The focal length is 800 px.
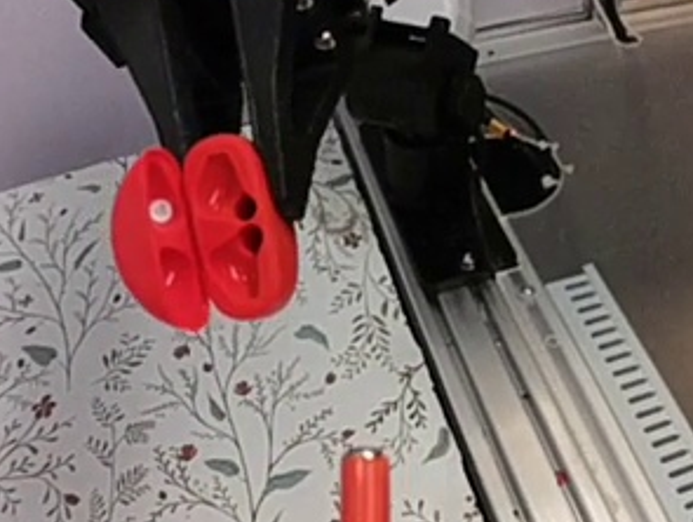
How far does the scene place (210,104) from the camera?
24.2 cm

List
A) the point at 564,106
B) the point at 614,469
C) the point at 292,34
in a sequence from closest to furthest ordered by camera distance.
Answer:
1. the point at 292,34
2. the point at 614,469
3. the point at 564,106

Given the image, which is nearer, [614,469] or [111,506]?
[614,469]

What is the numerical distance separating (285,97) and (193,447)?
32.3 centimetres

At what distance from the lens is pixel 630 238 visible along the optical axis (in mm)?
552

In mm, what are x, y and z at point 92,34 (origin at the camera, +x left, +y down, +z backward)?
(85, -74, -250)

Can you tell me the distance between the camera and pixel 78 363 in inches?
21.37

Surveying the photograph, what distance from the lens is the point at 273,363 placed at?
1.710ft

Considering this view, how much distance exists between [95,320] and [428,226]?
253 mm

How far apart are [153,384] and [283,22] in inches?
14.25

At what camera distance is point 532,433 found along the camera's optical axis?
45.6cm

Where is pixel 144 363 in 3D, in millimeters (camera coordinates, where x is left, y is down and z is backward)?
(138, 70, -536)

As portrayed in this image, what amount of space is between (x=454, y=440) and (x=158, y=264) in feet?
1.01

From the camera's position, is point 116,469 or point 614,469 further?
point 116,469

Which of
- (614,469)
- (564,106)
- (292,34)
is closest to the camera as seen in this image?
(292,34)

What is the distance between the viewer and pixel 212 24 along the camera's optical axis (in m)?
0.25

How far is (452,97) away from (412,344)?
6.30 inches

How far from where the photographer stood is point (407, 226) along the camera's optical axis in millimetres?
583

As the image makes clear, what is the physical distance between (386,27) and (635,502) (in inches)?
12.90

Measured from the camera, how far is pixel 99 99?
28.26 inches

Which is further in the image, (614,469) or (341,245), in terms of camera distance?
(341,245)

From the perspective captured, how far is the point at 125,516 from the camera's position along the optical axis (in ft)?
1.49

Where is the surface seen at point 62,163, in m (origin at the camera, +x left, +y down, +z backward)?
(0.281, -0.093, -0.755)
